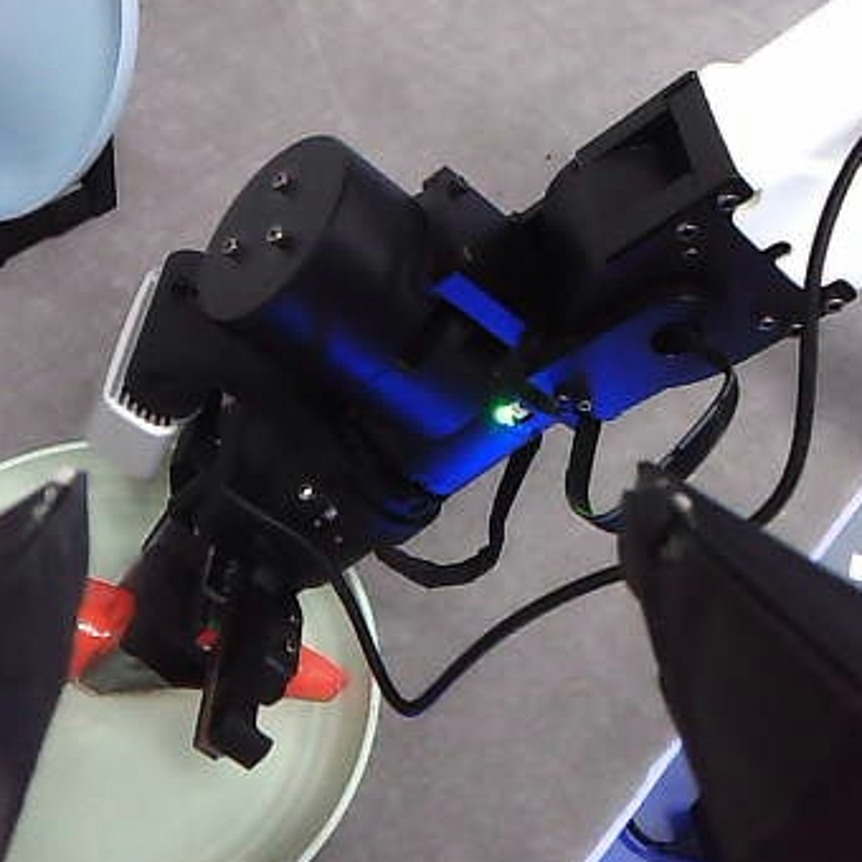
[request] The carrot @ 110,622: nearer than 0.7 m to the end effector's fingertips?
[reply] Yep
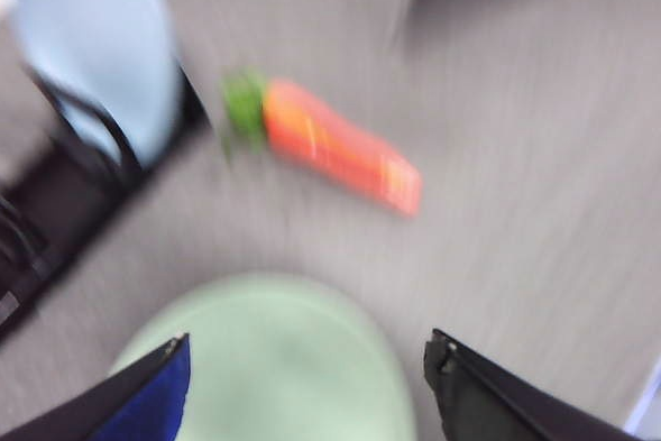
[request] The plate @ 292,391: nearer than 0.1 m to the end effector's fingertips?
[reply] Nope
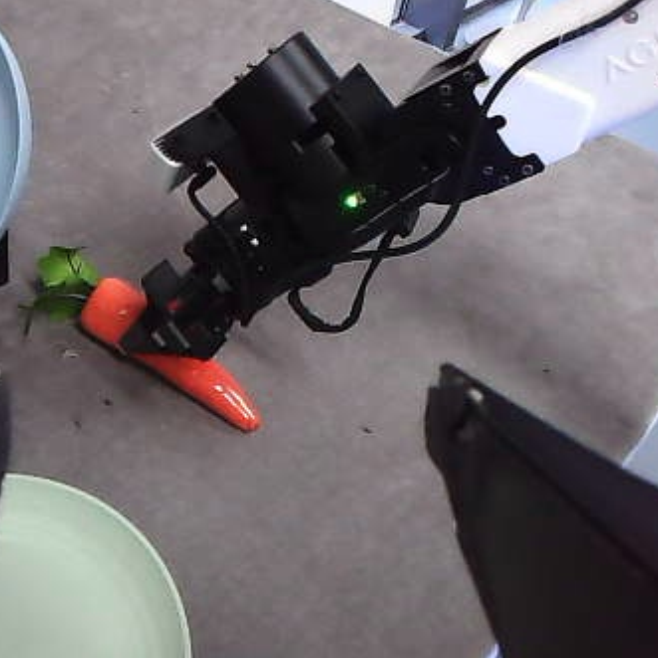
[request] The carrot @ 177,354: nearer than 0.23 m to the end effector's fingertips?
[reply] Nope
